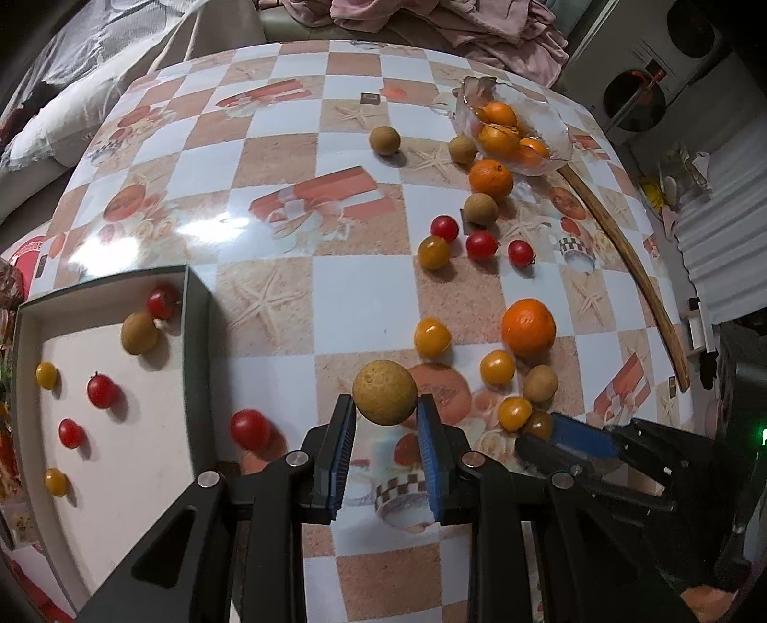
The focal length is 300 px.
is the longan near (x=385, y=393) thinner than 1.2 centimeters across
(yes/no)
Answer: No.
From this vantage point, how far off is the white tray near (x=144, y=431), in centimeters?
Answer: 13.1 centimeters.
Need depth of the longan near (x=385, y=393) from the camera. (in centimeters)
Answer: 10.8 centimeters.
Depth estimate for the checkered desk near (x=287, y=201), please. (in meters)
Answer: 0.191 meters.
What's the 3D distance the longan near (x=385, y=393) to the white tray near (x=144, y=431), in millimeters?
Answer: 160 millimeters.
